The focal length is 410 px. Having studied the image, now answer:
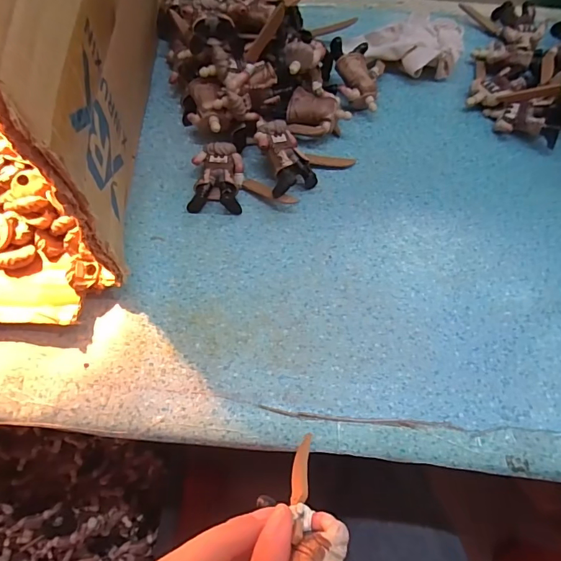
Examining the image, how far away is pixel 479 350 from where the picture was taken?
0.26 meters

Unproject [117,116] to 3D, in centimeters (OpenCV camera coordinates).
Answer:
(-10.6, -10.7, 26.4)

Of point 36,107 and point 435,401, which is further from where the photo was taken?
point 435,401

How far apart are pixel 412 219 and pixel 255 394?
6.71 inches

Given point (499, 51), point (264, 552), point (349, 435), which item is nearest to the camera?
point (264, 552)

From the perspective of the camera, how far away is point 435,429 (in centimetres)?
23.8

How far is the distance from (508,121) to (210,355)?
0.30m

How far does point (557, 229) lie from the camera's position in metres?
0.30

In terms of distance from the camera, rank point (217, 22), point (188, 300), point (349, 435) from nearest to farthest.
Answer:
point (349, 435) < point (188, 300) < point (217, 22)

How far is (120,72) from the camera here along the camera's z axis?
0.27m

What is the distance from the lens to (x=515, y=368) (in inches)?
10.06

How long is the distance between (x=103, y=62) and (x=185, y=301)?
150mm

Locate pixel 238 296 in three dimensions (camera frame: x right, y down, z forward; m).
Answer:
(-0.028, 0.011, 0.271)

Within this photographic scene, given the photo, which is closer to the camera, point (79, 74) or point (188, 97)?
point (79, 74)

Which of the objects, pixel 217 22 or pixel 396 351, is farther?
pixel 217 22

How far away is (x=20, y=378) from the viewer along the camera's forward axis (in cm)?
24.2

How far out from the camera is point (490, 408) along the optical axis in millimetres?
245

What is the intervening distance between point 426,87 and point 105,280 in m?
0.31

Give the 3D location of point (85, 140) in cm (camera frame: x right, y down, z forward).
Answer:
(-9.8, -7.0, 20.4)

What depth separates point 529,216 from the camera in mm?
306

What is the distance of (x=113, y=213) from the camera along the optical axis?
0.820 feet

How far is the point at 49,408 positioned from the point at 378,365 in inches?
7.75

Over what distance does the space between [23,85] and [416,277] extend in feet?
0.79
